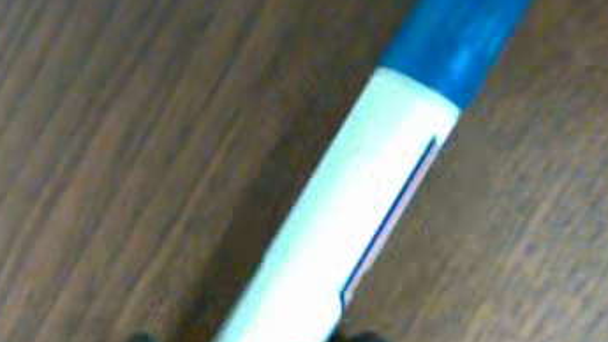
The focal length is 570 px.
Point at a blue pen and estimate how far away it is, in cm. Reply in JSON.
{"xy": [443, 53], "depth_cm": 8.4}
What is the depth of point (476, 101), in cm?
9.9
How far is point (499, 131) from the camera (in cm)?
9.9
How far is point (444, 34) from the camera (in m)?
0.084
